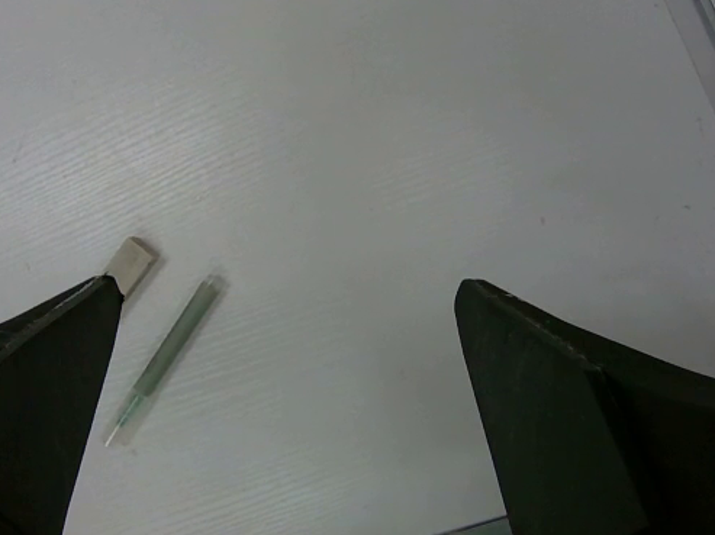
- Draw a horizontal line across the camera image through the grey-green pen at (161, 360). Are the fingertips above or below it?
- above
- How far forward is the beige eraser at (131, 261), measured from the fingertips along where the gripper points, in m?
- approximately 0.11 m
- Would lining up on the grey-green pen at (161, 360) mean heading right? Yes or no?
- no
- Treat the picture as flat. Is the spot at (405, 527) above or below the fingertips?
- below
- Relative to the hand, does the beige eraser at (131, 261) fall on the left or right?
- left
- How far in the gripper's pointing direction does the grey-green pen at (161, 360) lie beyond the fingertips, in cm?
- approximately 7 cm
